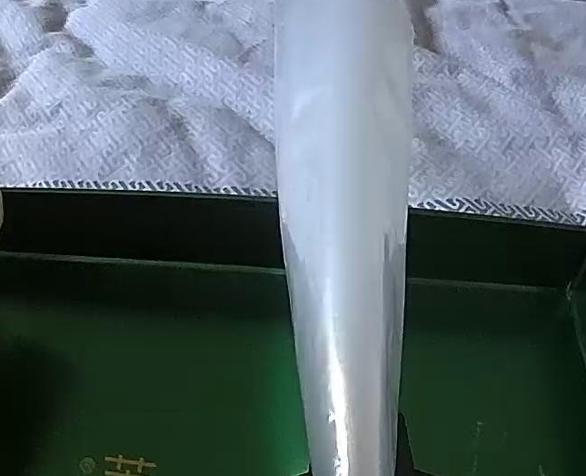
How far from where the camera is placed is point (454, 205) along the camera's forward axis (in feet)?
0.73

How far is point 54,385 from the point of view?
16.1 cm

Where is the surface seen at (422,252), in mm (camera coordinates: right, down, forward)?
(44, 5, 189)

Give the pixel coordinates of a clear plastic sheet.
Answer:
(347, 232)

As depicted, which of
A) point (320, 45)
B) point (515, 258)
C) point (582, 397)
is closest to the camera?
point (320, 45)

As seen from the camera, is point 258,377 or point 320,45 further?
point 258,377

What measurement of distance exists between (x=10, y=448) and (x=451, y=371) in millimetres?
141

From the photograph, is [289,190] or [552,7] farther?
[552,7]

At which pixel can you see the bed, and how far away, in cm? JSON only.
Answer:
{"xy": [183, 66], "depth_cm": 28.5}

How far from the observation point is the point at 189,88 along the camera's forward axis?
271 mm

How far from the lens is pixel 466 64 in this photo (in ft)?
1.01

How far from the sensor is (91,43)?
31.2 centimetres

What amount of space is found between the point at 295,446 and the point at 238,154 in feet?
0.42

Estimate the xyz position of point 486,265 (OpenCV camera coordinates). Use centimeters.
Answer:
(6.7, 0.9, 18.9)

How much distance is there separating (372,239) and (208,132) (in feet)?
0.50

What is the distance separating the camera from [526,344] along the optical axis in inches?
7.02

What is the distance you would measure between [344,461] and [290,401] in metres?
0.08

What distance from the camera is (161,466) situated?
0.15m

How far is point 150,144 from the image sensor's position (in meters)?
0.24
